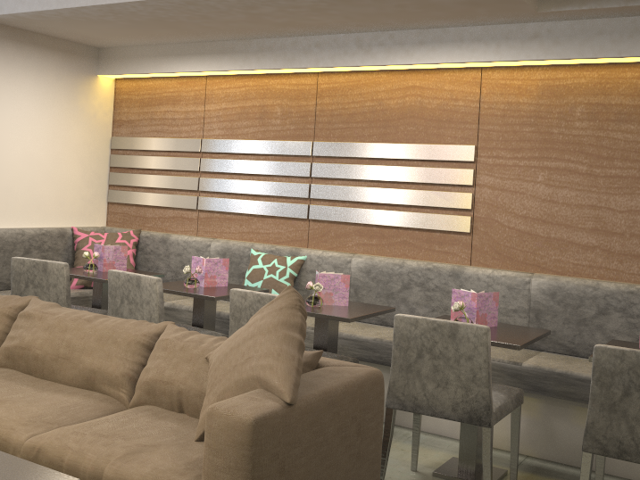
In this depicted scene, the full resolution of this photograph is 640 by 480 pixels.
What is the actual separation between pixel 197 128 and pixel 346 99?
1.19m

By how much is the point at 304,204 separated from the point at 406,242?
729 mm

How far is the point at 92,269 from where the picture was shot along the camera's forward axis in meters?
4.64

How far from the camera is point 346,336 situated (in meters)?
4.33

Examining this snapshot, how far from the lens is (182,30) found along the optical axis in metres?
4.86

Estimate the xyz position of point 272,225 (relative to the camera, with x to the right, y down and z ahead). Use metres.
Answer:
(-0.31, -0.10, 5.22)

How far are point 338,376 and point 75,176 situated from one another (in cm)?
363

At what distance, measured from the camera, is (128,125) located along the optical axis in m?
5.83

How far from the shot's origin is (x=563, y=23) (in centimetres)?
409

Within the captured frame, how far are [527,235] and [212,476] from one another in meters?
2.73

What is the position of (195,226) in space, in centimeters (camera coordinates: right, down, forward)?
(-88, -10, 554)

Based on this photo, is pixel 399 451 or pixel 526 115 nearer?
pixel 399 451

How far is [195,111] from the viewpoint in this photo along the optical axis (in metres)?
5.52

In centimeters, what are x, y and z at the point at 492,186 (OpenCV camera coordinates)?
(97, -30, 450)

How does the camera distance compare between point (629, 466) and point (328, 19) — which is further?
point (328, 19)

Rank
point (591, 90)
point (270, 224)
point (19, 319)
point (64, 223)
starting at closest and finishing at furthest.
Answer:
point (19, 319)
point (591, 90)
point (270, 224)
point (64, 223)

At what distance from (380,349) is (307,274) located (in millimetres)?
849

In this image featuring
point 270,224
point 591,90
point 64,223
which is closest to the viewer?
point 591,90

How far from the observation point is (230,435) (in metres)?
2.16

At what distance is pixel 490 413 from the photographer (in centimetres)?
305

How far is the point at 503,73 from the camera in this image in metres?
4.44

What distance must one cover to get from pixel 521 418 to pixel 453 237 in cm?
110

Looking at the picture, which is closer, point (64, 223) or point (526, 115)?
point (526, 115)
